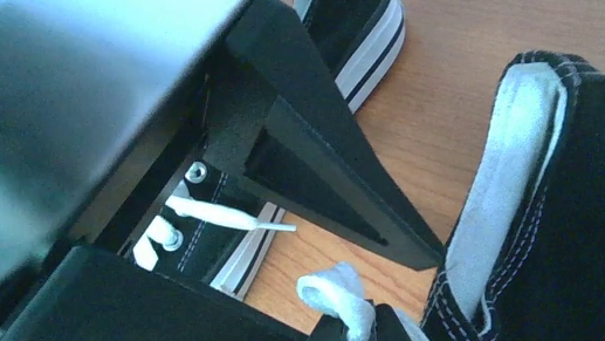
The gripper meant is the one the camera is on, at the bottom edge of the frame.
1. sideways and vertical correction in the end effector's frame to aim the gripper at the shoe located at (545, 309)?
Right: 0.056 m and down: 0.026 m.
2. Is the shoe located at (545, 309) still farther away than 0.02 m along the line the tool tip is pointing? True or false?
True.
